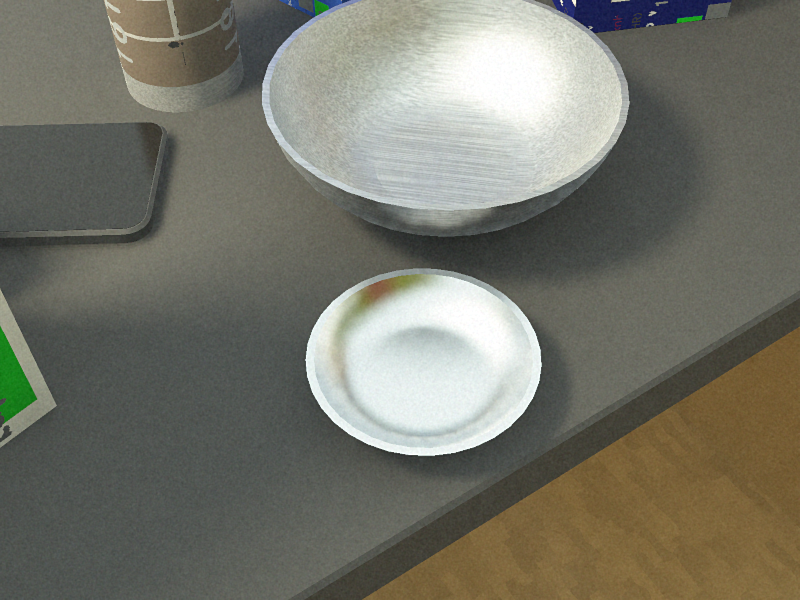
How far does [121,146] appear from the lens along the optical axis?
1.442ft

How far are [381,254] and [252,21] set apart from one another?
0.188 meters

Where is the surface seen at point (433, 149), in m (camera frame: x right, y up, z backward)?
(0.015, 0.069, -0.443)

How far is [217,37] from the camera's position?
1.478 ft

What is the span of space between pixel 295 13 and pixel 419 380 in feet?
0.847

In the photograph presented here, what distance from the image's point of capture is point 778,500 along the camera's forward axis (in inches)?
41.38

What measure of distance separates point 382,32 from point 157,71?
10.7cm

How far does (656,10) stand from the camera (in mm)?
506

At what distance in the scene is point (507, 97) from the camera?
45.6 cm

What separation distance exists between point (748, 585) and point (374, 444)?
2.647 feet

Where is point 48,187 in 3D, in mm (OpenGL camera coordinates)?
(-154, 49, -422)

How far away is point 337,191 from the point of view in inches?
14.41

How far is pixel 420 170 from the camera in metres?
0.434

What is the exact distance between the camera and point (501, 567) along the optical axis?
3.322ft

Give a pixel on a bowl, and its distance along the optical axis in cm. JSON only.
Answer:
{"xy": [445, 110], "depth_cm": 46.0}

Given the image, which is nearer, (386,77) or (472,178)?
(472,178)

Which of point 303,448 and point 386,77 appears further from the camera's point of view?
point 386,77
